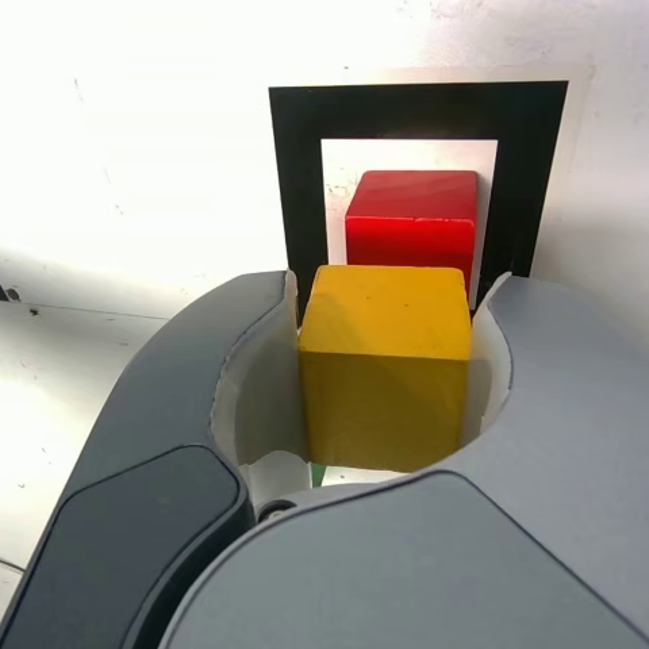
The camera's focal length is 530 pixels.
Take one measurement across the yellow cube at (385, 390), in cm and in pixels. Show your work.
Physical size ≈ 5.3 cm
Endpoints: (385, 265), (385, 469)
Size in pixels = 469 - 265 = 204 px
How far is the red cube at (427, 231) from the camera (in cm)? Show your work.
Physical size ≈ 3.9 cm
Endpoints: (344, 227), (475, 234)
Size in pixels = √((475 - 344)² + (234 - 227)²) = 131 px
Depth = focal length × physical size / size in pixels = 530 × 3.9 / 131 = 15.8 cm
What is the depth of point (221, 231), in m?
0.23
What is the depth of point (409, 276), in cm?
13.9
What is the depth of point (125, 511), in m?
0.07
